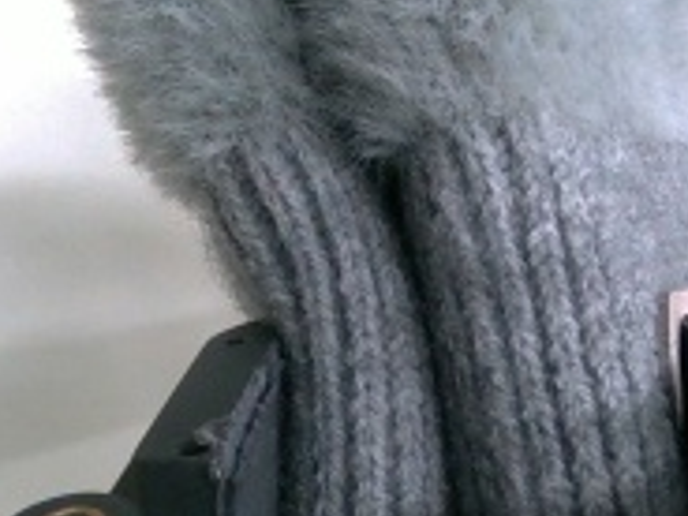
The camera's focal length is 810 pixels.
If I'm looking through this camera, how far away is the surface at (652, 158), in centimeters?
9.5 cm
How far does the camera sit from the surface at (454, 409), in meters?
0.088 m
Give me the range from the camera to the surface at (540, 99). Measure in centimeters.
8.9 cm
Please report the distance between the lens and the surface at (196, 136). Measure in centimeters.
9.4 cm
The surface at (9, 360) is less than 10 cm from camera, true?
nope
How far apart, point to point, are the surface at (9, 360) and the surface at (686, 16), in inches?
6.6 in
